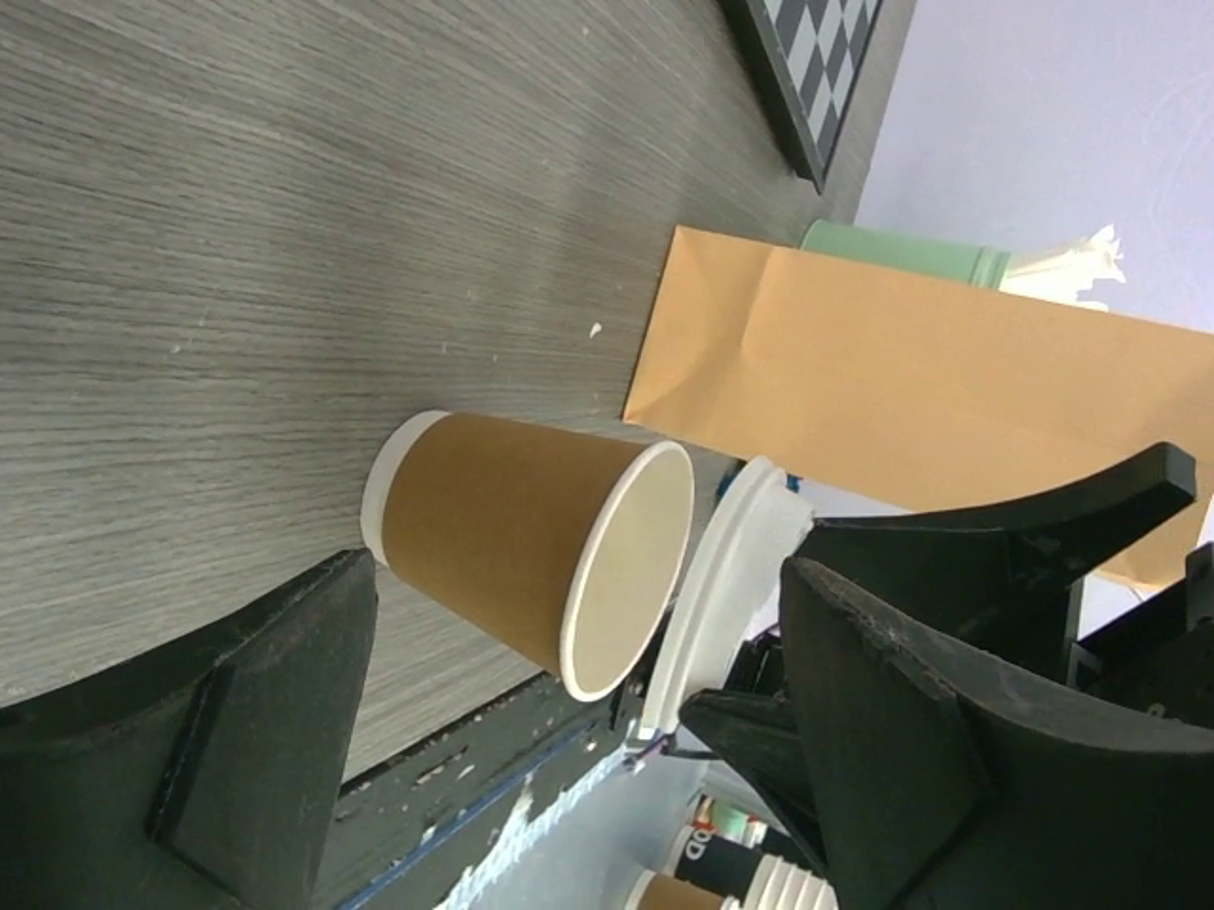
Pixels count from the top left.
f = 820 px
Query: Work out how long the white lid @ (757, 529) is.
Result: 0.085 meters.
